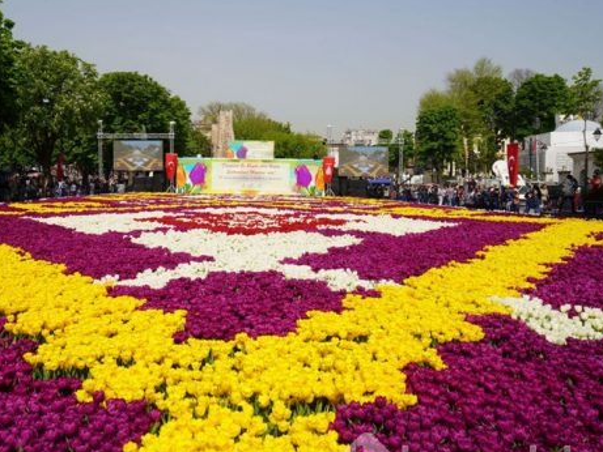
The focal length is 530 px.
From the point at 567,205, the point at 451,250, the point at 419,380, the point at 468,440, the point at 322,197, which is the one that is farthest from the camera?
the point at 322,197

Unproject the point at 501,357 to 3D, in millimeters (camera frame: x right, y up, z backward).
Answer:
(1422, -942, -4066)

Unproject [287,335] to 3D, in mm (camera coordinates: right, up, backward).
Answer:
(-126, -878, -4349)

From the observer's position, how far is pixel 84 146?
58.6 m

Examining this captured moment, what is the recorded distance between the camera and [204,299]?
530 cm

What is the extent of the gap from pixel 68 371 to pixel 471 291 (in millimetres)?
4244

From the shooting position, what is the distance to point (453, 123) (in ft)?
258

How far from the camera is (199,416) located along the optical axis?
9.72 ft

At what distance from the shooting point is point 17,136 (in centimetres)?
4246

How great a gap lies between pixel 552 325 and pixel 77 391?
12.9ft

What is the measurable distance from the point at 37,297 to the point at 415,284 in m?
4.13

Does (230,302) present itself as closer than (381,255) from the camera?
Yes

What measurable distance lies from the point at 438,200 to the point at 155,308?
109ft

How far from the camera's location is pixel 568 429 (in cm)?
304

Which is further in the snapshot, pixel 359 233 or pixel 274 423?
pixel 359 233

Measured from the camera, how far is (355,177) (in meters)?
40.7

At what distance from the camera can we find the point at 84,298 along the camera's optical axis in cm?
512

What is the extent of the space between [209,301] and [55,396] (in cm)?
224

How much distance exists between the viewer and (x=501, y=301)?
18.6ft

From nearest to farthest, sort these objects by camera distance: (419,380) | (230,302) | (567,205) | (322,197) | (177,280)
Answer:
(419,380) → (230,302) → (177,280) → (567,205) → (322,197)

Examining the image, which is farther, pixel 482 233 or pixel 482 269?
pixel 482 233

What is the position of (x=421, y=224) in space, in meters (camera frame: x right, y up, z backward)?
(3.18, 0.07, -14.83)

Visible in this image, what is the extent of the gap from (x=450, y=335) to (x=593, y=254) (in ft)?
18.6
